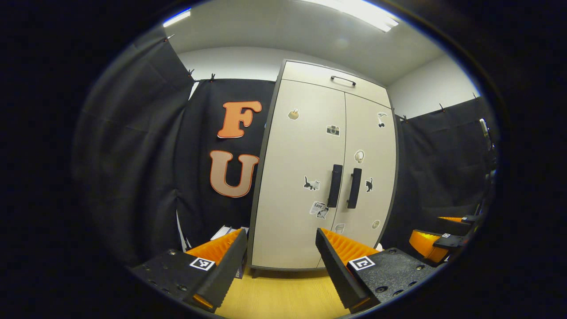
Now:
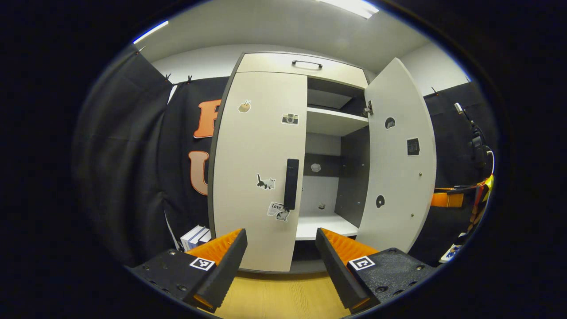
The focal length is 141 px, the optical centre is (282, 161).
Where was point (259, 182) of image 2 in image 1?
[306, 184]
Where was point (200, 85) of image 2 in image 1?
[223, 85]
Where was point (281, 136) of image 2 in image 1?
[325, 144]
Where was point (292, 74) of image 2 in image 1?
[332, 89]
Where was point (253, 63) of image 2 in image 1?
[296, 73]
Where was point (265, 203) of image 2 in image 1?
[309, 202]
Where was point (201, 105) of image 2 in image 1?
[225, 105]
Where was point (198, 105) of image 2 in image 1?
[222, 105]
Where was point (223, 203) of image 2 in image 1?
[269, 203]
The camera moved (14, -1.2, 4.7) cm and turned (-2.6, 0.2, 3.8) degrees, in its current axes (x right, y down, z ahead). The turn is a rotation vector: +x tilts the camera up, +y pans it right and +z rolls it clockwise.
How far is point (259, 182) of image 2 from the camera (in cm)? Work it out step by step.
In image 1: (306, 184)
Lens distortion: small
Corrected for the turn = (306, 184) rotated by (2.6, -0.2, -3.8) degrees = (307, 176)
Disparity in x = 307 - 259 = 48 px
Pixels from centre = 307 - 282 = 25 px
Depth = (focal length × move right - pixels from centre × move ahead) / disparity = (141 × 14 - 25 × 4.7) / 48 = (1974 - 117.5) / 48 = 1856.5 / 48 = 38.7 cm
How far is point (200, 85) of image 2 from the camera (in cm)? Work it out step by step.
In image 1: (223, 85)
Lens distortion: too large to triangulate
Depth by eye ≈ 84.5 cm
